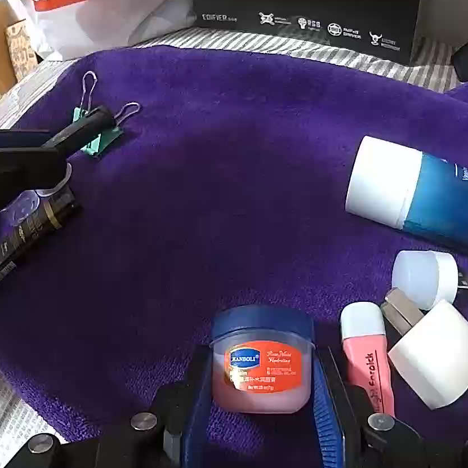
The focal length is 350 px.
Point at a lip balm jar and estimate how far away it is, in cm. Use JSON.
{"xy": [263, 346], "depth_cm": 10.8}
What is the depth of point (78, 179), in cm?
19.0
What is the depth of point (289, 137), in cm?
18.2
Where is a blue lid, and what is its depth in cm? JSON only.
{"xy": [254, 315], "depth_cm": 11.3}
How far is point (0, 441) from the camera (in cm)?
12.1
